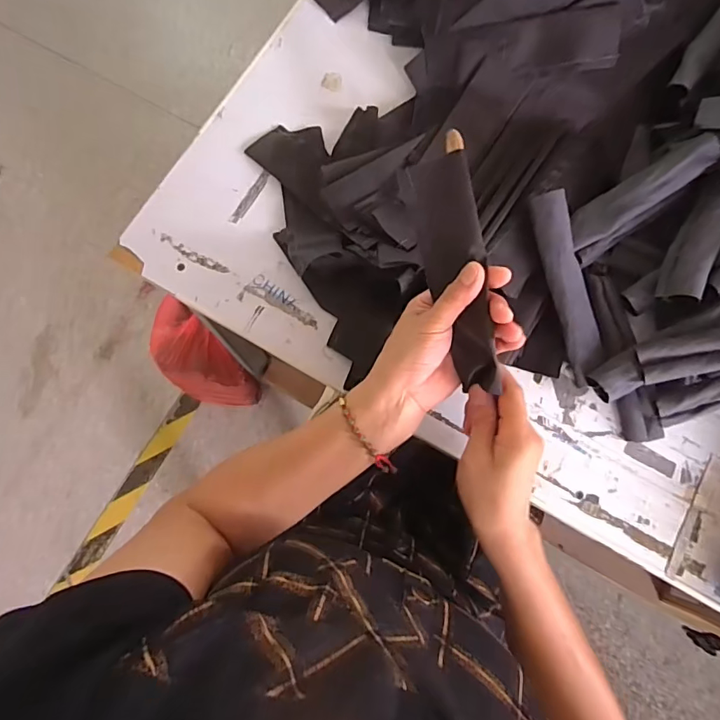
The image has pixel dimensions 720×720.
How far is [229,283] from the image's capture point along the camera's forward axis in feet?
1.62

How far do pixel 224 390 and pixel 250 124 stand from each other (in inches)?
25.90

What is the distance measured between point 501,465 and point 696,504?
238mm

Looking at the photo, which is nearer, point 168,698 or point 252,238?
point 168,698

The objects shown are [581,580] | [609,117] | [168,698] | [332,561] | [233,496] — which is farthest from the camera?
[581,580]

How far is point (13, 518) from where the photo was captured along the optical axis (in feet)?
3.88

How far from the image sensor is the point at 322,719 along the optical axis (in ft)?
0.74

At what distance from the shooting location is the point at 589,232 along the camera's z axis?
18.47 inches

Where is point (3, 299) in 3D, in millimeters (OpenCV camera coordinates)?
(-962, -162, 1304)

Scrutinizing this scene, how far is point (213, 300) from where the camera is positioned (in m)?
0.49

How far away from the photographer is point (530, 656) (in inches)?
14.89

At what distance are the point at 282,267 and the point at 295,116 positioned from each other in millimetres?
180

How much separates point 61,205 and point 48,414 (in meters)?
0.59

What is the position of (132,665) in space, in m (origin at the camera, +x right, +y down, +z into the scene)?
(-0.106, 0.142, 0.225)

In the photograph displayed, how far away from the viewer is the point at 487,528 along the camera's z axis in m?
0.38

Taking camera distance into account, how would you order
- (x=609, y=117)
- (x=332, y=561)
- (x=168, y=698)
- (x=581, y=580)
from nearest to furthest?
(x=168, y=698) < (x=332, y=561) < (x=609, y=117) < (x=581, y=580)

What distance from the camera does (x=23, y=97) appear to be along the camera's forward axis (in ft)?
4.75

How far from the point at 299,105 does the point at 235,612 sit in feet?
1.66

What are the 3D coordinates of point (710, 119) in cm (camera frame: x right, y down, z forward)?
(33.5, -23.0, 46.1)

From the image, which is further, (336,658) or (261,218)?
(261,218)

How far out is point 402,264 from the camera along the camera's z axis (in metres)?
0.44

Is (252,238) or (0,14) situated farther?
(0,14)

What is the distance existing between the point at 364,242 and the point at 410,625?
328 millimetres
